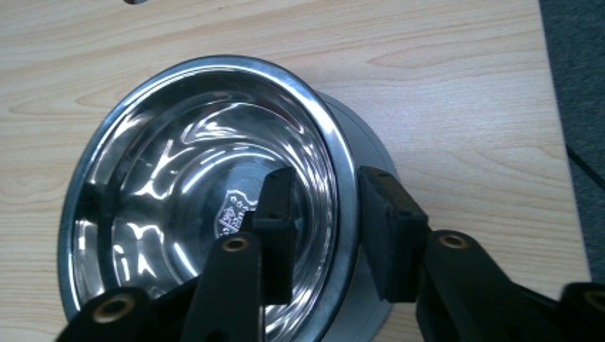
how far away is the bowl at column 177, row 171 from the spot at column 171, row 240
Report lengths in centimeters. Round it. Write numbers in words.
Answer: four centimetres
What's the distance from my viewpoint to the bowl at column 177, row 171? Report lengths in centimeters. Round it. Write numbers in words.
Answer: sixteen centimetres
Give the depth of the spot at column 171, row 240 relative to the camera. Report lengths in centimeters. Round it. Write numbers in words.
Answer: sixteen centimetres
